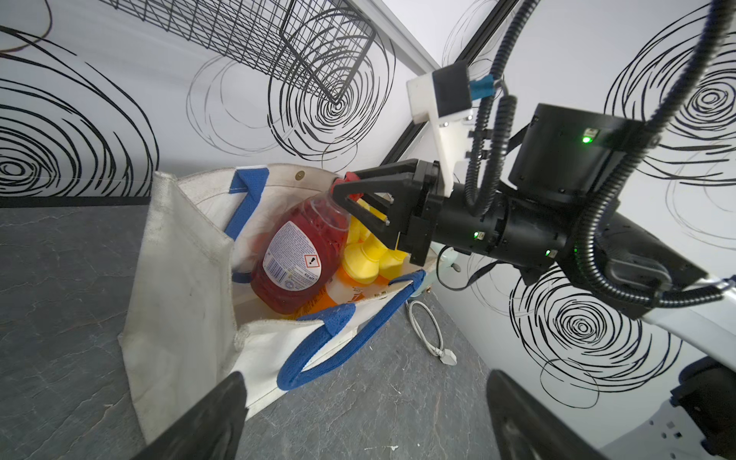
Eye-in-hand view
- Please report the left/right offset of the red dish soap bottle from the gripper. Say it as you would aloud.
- Left by seventy-seven millimetres.
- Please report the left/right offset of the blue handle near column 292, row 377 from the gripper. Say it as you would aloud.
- Left by sixty-four millimetres.
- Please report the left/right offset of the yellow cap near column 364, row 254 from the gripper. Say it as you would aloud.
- Left by one millimetre.
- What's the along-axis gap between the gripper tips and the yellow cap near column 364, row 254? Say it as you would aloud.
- Two hundred eight millimetres.
